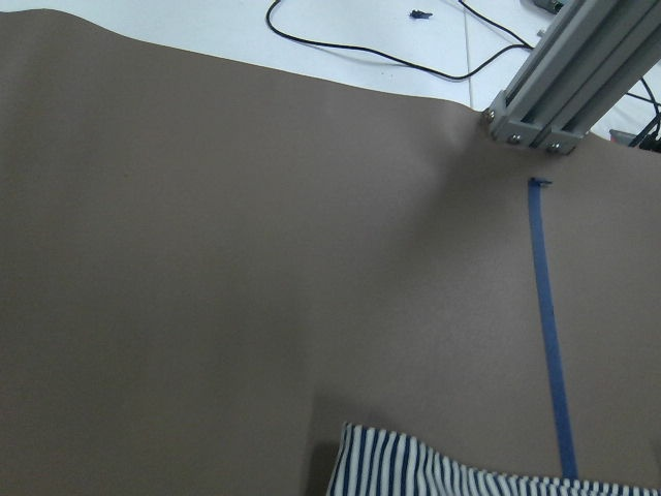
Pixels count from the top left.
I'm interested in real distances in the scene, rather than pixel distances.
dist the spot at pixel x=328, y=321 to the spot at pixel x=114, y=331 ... 12 cm
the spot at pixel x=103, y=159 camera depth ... 30 cm
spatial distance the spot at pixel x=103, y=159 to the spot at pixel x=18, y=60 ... 10 cm
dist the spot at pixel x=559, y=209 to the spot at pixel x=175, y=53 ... 30 cm
